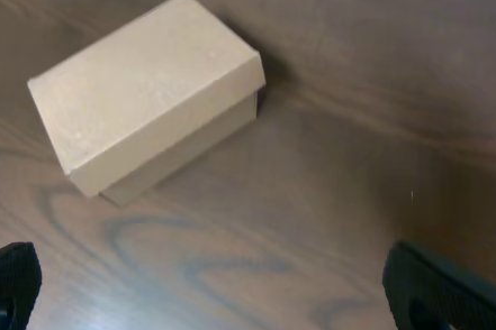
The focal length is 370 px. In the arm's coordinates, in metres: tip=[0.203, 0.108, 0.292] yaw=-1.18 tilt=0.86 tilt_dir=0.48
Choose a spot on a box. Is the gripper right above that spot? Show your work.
Box: pixel (146, 98)
Where the gripper would land: (239, 293)
Offset right in the picture: about -0.075 m
Offset up in the picture: about 0.157 m
Picture right, in the arm's axes = (cos(yaw), sin(yaw)) = (cos(-1.18), sin(-1.18)) = (0.381, -0.925)
Picture up, in the arm's axes = (-sin(yaw), cos(yaw)) = (0.925, 0.381)
Move = offset right * picture right + offset up * picture up = -0.075 * (0.381, -0.925) + 0.157 * (0.925, 0.381) = (0.117, 0.129) m
Target = tip + move = (0.203, 0.108) + (0.117, 0.129) = (0.320, 0.237) m
Distance to move = sqrt(0.117^2 + 0.129^2) = 0.174 m
Lined up (within 0.02 m)? 0.174 >= 0.02, so no
